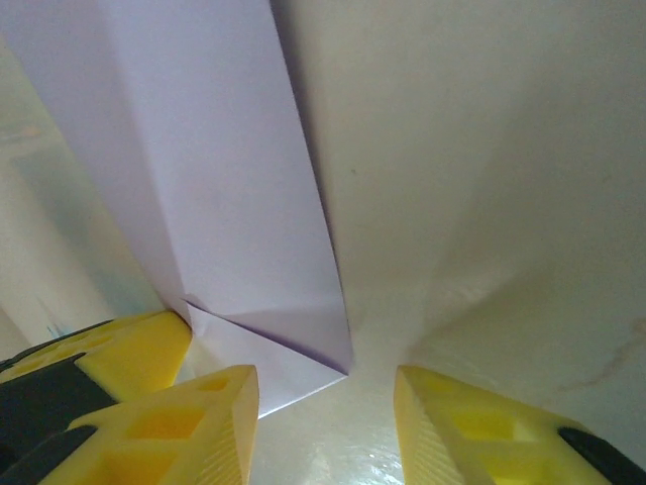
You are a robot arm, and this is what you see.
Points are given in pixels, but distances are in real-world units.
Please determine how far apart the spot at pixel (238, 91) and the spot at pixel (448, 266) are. Approximately 5.5 centimeters.
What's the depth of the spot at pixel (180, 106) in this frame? Roughly 9.7 centimeters from the viewpoint.
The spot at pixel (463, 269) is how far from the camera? Its depth is about 7.2 centimeters.
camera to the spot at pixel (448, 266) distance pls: The spot at pixel (448, 266) sits about 7.3 centimeters away.
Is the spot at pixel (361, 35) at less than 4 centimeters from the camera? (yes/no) No.
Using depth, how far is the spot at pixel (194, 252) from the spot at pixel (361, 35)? 9.0 centimeters or so.
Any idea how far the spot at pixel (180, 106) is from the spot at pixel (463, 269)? Around 7.6 centimeters.
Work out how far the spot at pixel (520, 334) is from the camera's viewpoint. The camera is 7.1 centimeters from the spot at pixel (520, 334).
